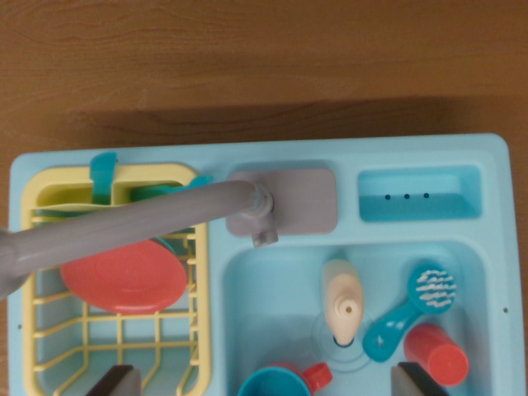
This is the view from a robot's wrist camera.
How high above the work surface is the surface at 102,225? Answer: approximately 28.2 centimeters
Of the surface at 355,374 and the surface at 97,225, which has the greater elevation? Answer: the surface at 97,225
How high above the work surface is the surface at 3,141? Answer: approximately 0.0 centimeters
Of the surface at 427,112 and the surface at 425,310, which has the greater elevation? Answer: the surface at 425,310
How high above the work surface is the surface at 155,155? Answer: approximately 10.1 centimeters
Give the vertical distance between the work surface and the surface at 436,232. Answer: approximately 9.7 centimeters
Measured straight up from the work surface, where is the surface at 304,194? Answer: approximately 11.5 centimeters
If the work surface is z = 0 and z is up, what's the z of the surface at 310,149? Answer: approximately 9.8 centimeters
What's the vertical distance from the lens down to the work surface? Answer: approximately 48.9 centimeters
